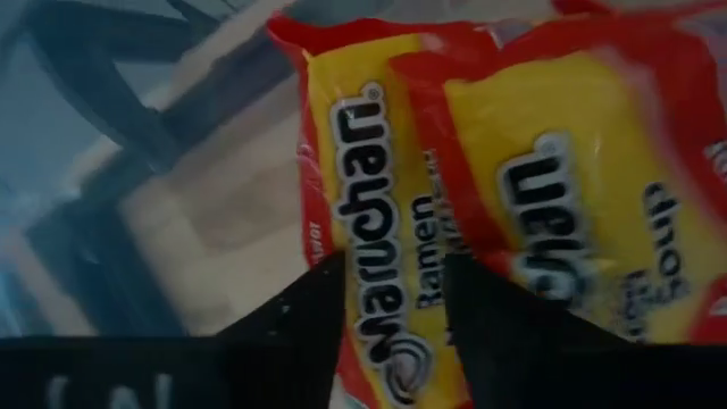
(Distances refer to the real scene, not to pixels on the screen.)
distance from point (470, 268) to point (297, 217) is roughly 128 mm
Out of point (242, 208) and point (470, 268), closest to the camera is point (470, 268).
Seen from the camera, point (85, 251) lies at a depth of 286 mm.
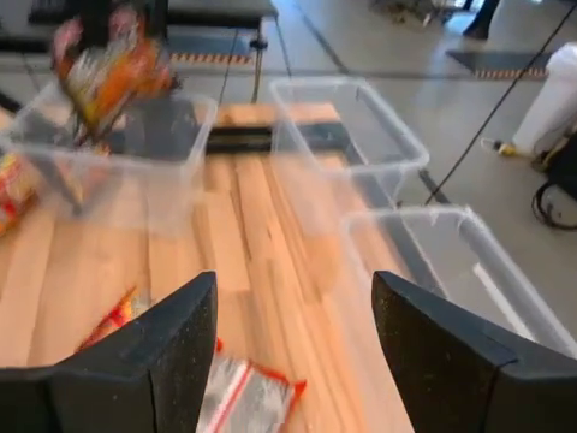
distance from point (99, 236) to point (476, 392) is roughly 591 mm
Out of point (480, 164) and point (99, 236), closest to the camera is point (99, 236).
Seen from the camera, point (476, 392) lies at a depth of 66 mm.
